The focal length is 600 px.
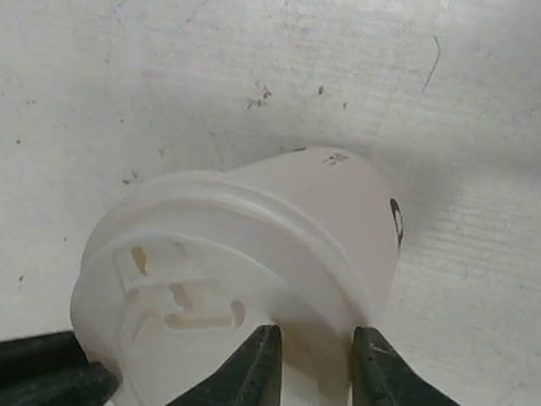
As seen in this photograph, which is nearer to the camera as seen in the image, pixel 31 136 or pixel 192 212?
pixel 192 212

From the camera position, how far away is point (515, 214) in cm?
23.0

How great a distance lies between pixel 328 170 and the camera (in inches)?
8.63

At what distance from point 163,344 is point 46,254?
19.2 cm

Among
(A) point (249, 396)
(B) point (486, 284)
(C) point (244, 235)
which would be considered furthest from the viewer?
(B) point (486, 284)

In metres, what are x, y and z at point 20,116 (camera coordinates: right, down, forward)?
(-0.120, -0.041, 0.307)

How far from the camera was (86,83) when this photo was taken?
28.7 centimetres

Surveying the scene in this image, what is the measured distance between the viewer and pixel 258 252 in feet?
0.46

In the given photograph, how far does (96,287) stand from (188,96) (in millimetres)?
129

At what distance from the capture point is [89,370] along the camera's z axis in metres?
0.16

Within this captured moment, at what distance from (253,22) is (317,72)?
0.03 metres

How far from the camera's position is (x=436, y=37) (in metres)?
0.22

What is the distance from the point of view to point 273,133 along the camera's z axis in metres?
0.26

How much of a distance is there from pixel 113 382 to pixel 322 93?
0.455 ft

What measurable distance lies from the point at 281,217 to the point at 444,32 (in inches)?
4.78

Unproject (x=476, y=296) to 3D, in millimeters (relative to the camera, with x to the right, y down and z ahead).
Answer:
(87, 39, 245)

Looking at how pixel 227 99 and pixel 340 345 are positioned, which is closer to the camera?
pixel 340 345

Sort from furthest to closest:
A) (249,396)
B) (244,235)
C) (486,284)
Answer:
(486,284), (244,235), (249,396)

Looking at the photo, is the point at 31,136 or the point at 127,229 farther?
the point at 31,136

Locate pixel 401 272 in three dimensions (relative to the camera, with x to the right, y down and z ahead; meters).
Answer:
(0.057, 0.030, 0.255)

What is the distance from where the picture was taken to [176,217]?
14.6cm

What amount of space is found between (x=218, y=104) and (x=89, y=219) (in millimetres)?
97

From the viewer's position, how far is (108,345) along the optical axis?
16.5cm
